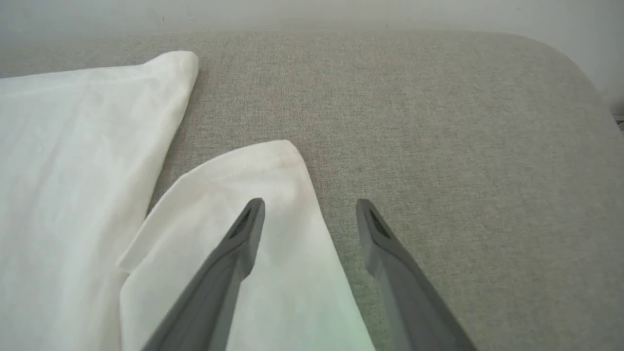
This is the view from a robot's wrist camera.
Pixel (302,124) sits 6.2 inches from the camera.
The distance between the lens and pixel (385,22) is 11.2 inches.
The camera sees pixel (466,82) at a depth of 7.5 inches.
